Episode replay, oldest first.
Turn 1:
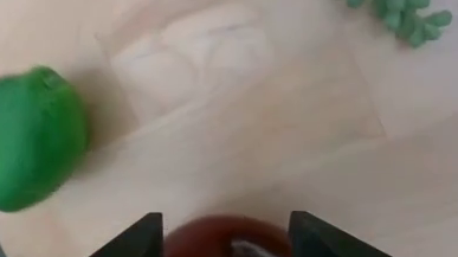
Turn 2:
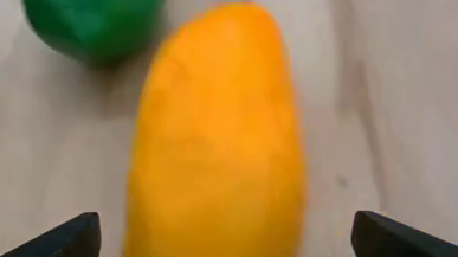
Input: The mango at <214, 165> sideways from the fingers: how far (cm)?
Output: left 0.4
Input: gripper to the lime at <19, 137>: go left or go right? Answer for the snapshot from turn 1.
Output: left
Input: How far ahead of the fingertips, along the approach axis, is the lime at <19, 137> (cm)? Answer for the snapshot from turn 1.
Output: 4.1
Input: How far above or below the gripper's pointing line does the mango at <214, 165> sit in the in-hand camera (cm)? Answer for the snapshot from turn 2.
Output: up 1.9
